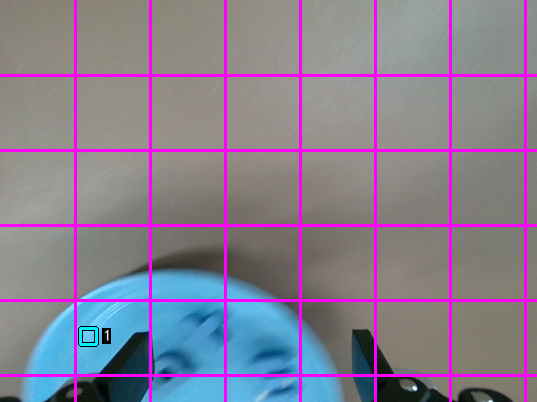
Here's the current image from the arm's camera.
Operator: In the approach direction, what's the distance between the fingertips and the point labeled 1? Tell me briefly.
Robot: Estimated 50 mm.
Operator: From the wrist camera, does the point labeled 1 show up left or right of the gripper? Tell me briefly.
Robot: The point labeled 1? left.
